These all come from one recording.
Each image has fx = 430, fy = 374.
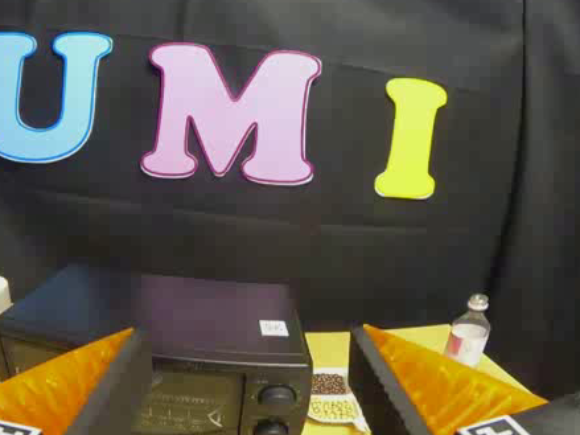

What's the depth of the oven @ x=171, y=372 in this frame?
14.8 inches
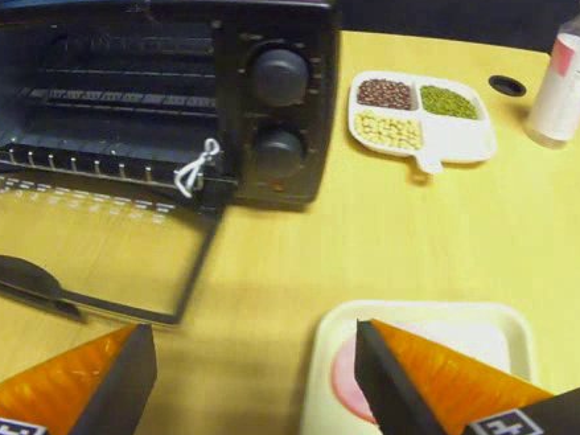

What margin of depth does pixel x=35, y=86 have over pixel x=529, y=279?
2.4 inches
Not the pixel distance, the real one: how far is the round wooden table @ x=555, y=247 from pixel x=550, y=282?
1.7 inches
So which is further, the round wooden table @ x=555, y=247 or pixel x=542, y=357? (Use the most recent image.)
The round wooden table @ x=555, y=247
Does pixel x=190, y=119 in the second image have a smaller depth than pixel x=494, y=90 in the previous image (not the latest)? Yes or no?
Yes
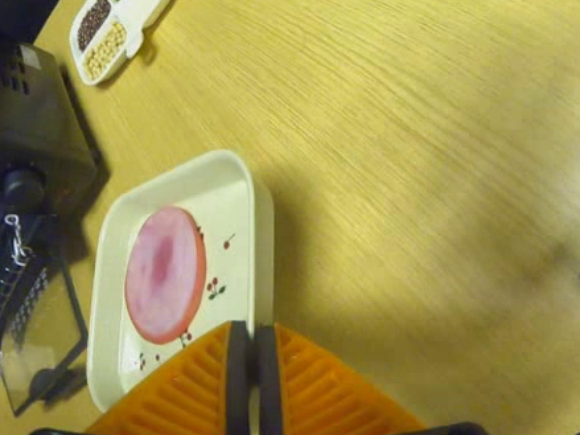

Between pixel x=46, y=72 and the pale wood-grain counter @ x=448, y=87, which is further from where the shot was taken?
Pixel x=46, y=72
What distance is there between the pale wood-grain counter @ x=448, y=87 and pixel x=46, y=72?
15.8 inches
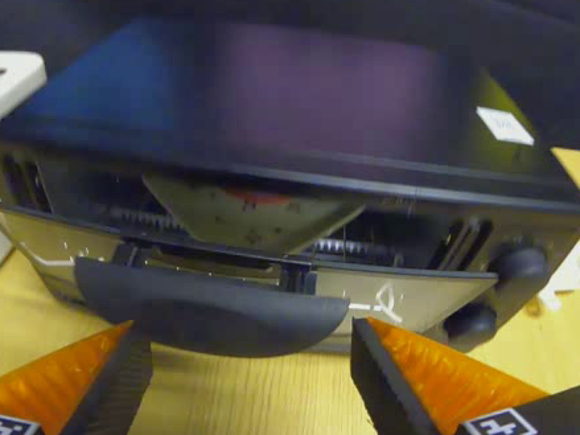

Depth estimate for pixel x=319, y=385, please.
11.6 inches
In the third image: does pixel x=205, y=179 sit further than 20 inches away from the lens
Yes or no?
No
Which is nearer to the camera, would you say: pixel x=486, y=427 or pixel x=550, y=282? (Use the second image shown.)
Pixel x=486, y=427
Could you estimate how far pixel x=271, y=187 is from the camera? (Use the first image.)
35.0 inches
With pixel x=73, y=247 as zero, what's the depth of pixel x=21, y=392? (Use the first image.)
-28.4 inches
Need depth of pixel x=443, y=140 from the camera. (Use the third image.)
8.1 inches
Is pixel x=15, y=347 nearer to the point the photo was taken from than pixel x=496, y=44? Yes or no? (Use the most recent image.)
Yes
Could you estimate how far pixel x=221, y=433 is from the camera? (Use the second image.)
9.2 inches
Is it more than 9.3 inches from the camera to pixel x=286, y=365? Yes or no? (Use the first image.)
Yes
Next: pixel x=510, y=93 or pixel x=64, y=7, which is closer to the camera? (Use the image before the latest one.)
Pixel x=510, y=93
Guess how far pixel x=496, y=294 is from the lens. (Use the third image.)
7.3 inches
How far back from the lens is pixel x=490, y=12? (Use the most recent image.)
24.9 inches
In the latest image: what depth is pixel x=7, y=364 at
10.4 inches
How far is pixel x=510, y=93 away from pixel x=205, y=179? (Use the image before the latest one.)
6.3 inches
